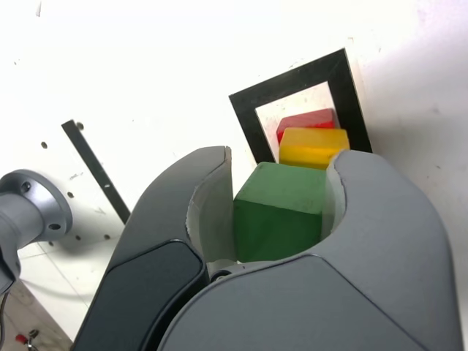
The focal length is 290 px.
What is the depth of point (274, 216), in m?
0.121
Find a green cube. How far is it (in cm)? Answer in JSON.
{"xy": [293, 222], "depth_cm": 12.0}
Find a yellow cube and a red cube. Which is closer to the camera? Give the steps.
Yellow cube: pixel (311, 153), depth ≈ 16.2 cm
Red cube: pixel (320, 118), depth ≈ 21.0 cm
Compare the depths: 16.2 < 21.0
Closer: yellow cube
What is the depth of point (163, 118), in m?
0.274
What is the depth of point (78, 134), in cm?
31.0
